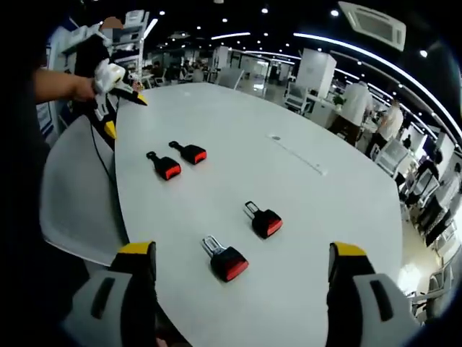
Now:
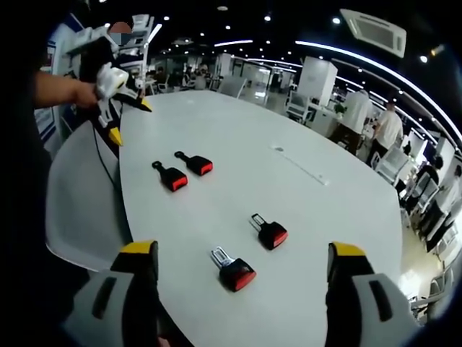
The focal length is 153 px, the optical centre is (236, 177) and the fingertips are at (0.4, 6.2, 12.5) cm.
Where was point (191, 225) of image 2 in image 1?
[184, 214]
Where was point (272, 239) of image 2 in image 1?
[266, 227]
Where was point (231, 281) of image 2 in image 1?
[222, 270]
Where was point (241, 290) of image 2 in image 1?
[233, 280]
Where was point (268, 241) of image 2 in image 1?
[261, 229]
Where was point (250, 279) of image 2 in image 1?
[243, 268]
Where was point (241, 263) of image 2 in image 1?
[233, 251]
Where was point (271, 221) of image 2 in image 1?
[265, 209]
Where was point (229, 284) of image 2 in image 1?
[221, 273]
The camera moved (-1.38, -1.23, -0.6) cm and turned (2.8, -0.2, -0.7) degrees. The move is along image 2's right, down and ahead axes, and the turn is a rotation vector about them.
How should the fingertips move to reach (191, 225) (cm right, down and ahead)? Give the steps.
Match in image 1: (184, 214)
Lens distortion: small
Without the rotation = (184, 214) rotated by (-2.8, 0.2, 0.7) degrees = (183, 221)
Shift in x = 183 - 191 = -8 px, too small to triangulate
Depth by eye ~ 29.6 cm
Right of the camera ~ -9.2 cm
Down from the camera ~ 10.1 cm
From the fingertips = (right, down, depth) - fingertips = (-9.2, 10.1, 29.6) - (0.4, 6.2, 12.5) = (-9.6, 3.9, 17.1) cm
Between the fingers? no
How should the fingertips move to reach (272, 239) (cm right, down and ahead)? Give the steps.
Match in image 1: (266, 227)
Lens distortion: small
Without the rotation = (266, 227) rotated by (-2.8, 0.2, 0.7) degrees = (266, 236)
Shift in x = 266 - 272 = -6 px, too small to triangulate
Depth by eye ~ 26.8 cm
Right of the camera ~ 6.9 cm
Down from the camera ~ 11.9 cm
From the fingertips = (right, down, depth) - fingertips = (6.9, 11.9, 26.8) - (0.4, 6.2, 12.5) = (6.5, 5.7, 14.3) cm
Between the fingers? no
